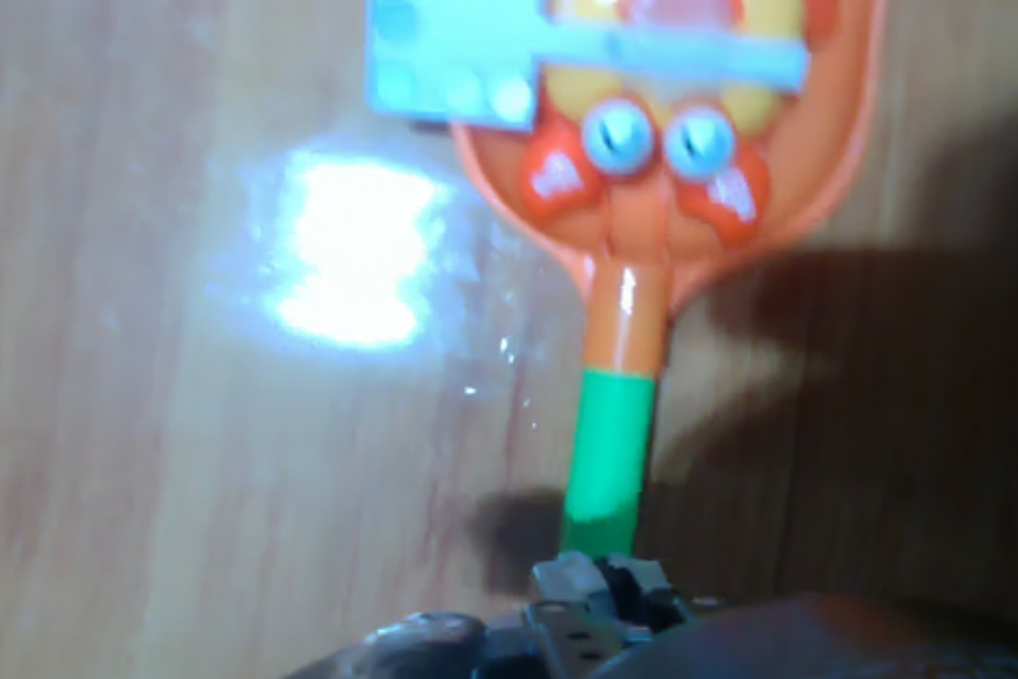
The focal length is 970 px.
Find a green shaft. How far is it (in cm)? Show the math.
Location: (611, 435)
Opposite edges: (573, 460), (643, 471)
Size in pixels = sqrt((643 - 573)**2 + (471 - 460)**2) = 71 px
True size ~ 1.8 cm
Depth = focal length * true size / size in pixels = 970 * 1.8 / 71 = 24.6 cm
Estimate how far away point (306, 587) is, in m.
0.297
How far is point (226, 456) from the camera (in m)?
0.294
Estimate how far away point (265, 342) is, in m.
0.289
